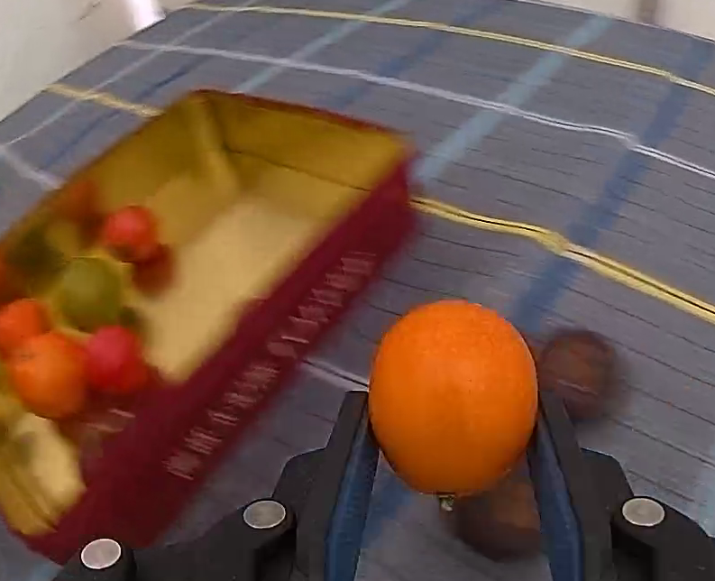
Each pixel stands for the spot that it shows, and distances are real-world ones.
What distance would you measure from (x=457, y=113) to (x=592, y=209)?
0.127m

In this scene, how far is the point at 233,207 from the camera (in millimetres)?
321

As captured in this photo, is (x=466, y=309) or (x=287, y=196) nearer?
(x=466, y=309)

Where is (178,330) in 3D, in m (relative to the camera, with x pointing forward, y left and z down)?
(0.265, 0.089, 0.020)

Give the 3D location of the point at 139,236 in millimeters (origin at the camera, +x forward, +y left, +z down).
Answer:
(286, 120, -28)

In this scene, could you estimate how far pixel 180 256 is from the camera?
0.988ft

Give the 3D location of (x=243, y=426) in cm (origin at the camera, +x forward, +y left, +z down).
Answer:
(21.4, 4.6, 5.4)

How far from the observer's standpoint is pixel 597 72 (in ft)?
1.197

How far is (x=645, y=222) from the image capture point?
253 millimetres

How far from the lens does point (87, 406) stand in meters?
0.241

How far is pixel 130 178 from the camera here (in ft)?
1.060

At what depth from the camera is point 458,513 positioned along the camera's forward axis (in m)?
0.158

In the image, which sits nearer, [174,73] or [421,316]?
[421,316]

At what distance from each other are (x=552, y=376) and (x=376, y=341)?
0.080 m

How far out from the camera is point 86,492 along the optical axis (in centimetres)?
15.6

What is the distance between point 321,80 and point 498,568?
0.371m

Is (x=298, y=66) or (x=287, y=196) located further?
(x=298, y=66)

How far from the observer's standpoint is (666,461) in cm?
17.3

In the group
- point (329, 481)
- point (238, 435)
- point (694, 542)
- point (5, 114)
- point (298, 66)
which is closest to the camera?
point (694, 542)

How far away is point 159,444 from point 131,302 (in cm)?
12.9

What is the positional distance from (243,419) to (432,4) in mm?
466

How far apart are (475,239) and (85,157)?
0.333 meters

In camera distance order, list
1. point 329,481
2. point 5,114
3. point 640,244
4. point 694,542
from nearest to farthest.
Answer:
point 694,542
point 329,481
point 640,244
point 5,114
